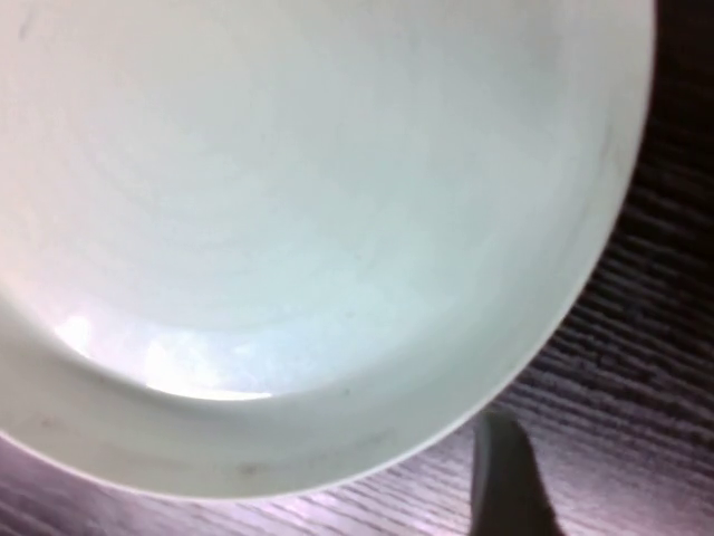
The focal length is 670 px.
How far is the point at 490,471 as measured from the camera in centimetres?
9.6

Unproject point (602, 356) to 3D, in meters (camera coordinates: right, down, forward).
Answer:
(0.059, 0.017, 0.162)

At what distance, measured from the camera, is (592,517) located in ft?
0.569

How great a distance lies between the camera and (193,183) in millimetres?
167

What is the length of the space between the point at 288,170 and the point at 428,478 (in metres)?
0.089

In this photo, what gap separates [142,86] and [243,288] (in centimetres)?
5.4

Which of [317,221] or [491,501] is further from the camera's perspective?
[317,221]

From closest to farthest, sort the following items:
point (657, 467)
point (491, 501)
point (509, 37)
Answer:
point (491, 501)
point (509, 37)
point (657, 467)

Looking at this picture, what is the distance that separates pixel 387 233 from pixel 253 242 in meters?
0.034

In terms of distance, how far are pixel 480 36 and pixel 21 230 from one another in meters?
0.126

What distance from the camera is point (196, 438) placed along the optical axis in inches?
7.07

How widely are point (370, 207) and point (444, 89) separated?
0.031 meters

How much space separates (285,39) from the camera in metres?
0.154

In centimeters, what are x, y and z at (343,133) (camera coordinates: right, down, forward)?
(-0.3, -3.5, 15.6)

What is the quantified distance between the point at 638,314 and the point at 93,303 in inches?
5.42

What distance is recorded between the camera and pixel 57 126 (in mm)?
171

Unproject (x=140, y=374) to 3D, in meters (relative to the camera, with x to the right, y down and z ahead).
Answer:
(-0.058, 0.025, 0.185)

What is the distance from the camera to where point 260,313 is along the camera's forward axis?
0.172m

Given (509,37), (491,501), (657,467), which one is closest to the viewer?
(491,501)

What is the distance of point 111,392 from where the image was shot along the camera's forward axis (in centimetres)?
18.5

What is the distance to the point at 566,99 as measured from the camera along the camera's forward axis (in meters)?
0.145

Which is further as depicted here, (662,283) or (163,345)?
(163,345)
